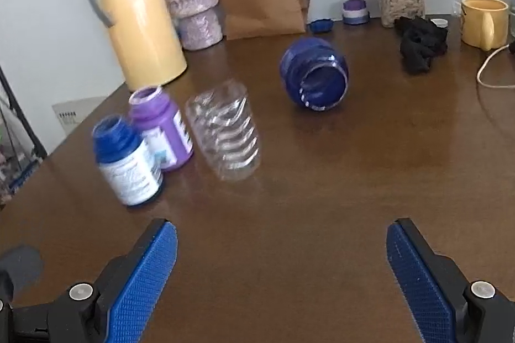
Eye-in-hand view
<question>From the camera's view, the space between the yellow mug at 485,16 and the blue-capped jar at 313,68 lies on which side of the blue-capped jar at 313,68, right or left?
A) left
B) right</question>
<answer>B) right</answer>
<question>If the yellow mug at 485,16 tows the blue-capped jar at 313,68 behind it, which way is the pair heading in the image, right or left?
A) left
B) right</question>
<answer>B) right</answer>
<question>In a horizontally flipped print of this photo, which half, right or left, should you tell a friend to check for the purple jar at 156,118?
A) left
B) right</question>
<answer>B) right</answer>
